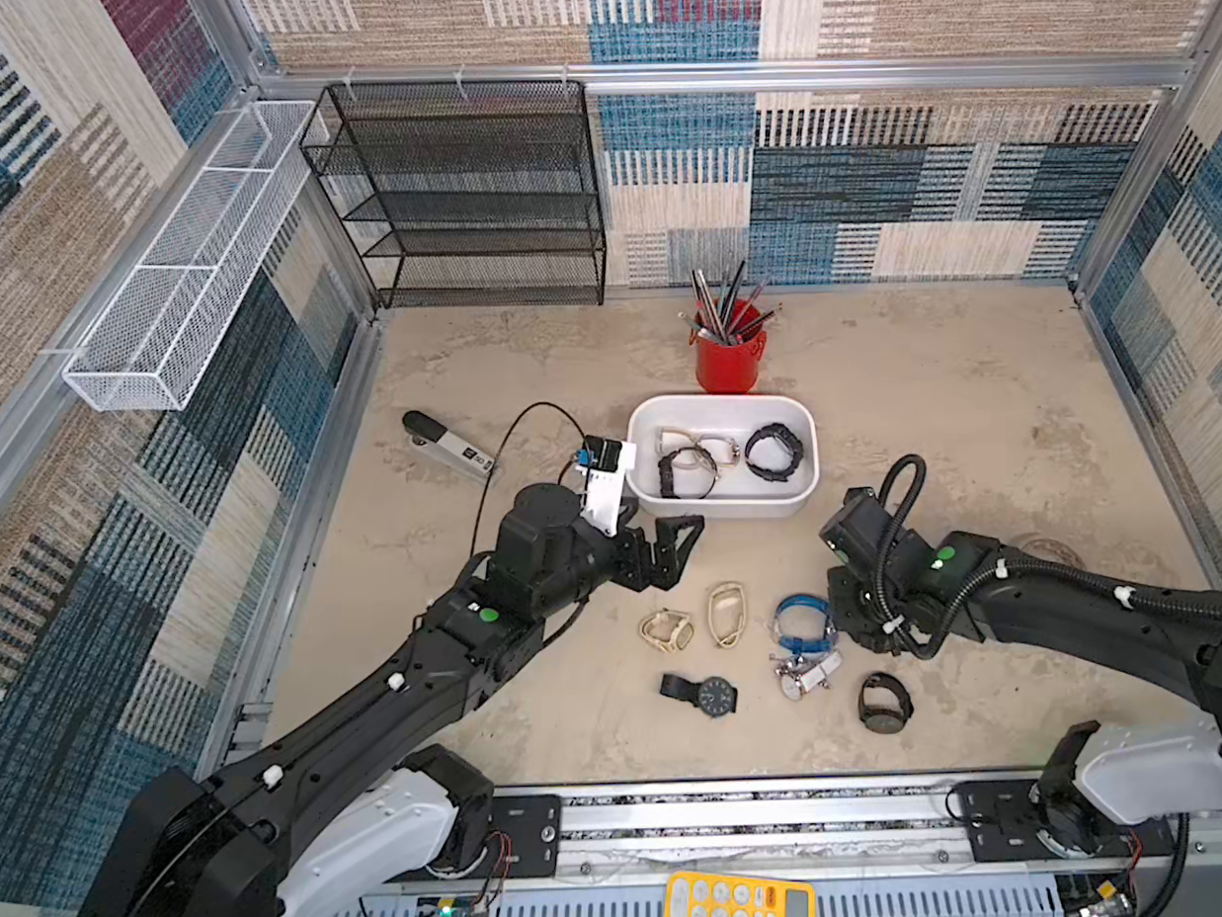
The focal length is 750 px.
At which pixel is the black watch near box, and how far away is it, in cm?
(777, 430), 100.4 cm
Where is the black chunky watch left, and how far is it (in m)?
(666, 471), 0.962 m
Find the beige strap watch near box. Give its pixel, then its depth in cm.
(732, 451), 101.0 cm
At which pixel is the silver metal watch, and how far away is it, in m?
(797, 677), 0.819 m
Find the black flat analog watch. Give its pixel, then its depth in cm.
(714, 696), 82.9 cm
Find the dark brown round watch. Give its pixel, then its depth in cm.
(878, 719), 79.4 cm
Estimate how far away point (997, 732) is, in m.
0.817
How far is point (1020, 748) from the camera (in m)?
0.802
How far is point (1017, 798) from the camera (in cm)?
76.3
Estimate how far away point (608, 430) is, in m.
1.067
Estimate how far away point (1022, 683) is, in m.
0.842
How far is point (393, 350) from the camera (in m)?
1.186
